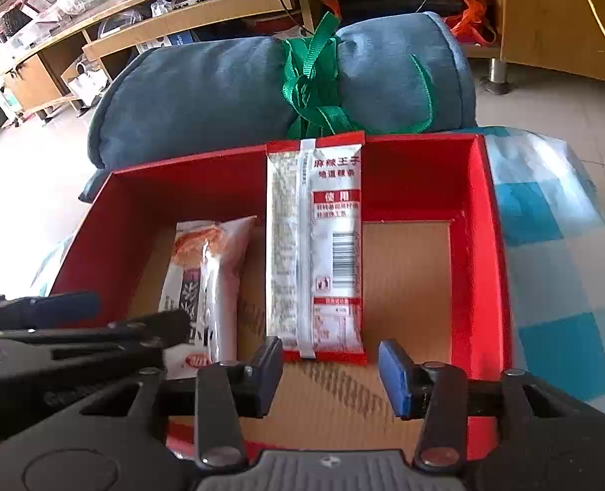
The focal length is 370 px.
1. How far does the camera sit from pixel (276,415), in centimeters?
19.7 centimeters
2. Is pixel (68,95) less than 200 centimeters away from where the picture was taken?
Yes
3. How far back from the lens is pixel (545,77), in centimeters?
72.6 centimeters
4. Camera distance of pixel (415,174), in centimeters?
21.8 centimeters
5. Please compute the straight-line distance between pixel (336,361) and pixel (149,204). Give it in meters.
0.197 meters
